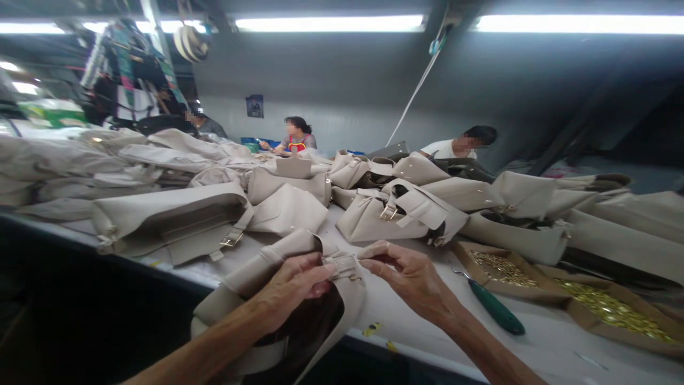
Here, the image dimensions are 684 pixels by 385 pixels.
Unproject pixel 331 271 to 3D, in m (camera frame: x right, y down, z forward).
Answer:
(-0.003, 0.133, 0.215)

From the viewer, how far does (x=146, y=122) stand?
0.940 m

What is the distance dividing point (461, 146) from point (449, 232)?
1.431 m

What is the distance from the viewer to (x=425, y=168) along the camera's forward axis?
61.8 centimetres

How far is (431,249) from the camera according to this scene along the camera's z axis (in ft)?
1.579

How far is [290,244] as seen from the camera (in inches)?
9.71

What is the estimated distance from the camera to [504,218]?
52.9cm

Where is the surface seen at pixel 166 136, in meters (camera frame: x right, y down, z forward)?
(-0.660, -0.293, 0.665)

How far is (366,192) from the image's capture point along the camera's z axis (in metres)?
0.517

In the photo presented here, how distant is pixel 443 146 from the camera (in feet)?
5.091

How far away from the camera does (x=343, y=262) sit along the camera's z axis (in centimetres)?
24.3

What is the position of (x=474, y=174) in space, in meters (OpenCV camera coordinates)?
(0.512, -0.089, 0.618)

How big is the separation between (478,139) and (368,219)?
1511mm

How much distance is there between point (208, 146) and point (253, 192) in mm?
460

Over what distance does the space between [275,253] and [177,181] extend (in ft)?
1.909

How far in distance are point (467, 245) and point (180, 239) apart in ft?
2.455

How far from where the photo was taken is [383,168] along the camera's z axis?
74.7 centimetres
